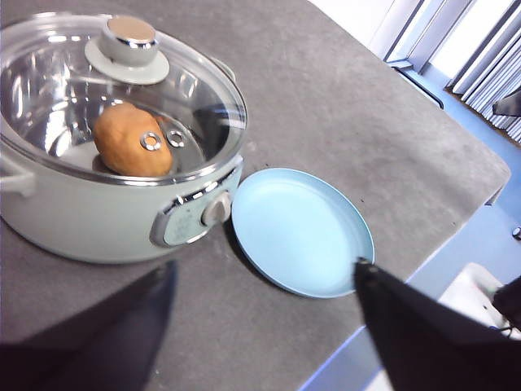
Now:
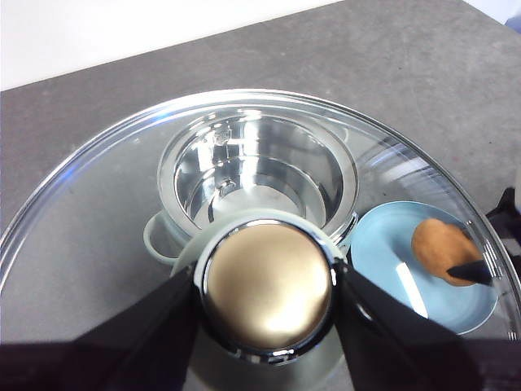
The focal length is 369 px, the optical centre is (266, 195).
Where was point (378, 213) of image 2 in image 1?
[260, 179]
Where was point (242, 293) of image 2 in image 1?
moved
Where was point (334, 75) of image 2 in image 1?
[215, 50]
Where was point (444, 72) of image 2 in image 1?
[318, 71]
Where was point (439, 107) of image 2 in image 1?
[314, 97]
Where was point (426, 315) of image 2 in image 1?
[305, 281]
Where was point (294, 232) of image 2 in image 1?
moved
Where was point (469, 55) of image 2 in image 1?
[338, 62]
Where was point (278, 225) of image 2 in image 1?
moved
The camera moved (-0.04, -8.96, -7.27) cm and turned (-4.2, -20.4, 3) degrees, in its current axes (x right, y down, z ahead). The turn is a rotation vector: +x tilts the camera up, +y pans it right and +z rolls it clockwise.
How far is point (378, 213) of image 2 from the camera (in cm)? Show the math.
Same point in image 1: (260, 179)
Lens distortion: small
With the camera's turn undone = (260, 179) rotated by (4.2, 20.4, -3) degrees = (395, 146)
Parallax in y = 146 - 213 = -67 px
Pixels from centre = 146 - 195 = -49 px
Depth = (focal length * move down - pixels from centre * move ahead) / parallax = (369 * (-8.96) - (-49) * (-7.27)) / (-67) = (-3306.24 - 356.23) / (-67) = -3662.47 / (-67) = 54.7 cm
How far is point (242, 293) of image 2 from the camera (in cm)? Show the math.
Same point in image 1: it moved, so can't triangulate
Depth by eye: about 10.4 cm
